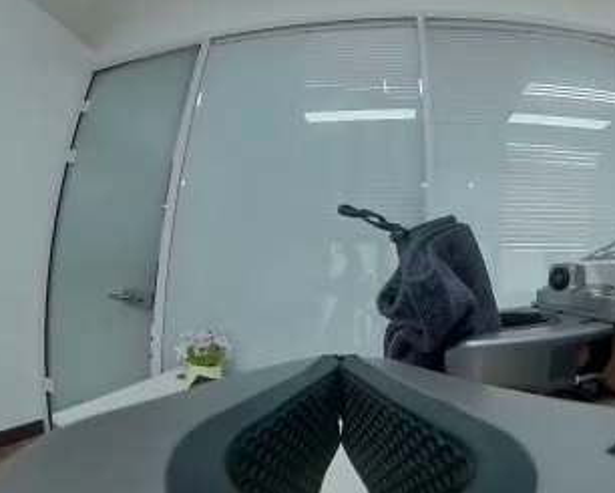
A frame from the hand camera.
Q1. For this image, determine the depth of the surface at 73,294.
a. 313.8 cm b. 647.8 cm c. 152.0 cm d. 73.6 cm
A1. c

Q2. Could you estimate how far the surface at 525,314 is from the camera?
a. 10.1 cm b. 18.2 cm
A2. b

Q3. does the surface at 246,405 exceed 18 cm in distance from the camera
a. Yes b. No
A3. b

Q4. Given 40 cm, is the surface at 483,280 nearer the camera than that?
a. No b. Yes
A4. b

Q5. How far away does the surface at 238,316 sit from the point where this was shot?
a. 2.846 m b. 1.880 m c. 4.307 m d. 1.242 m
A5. d

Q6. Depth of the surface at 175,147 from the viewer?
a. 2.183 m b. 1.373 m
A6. b

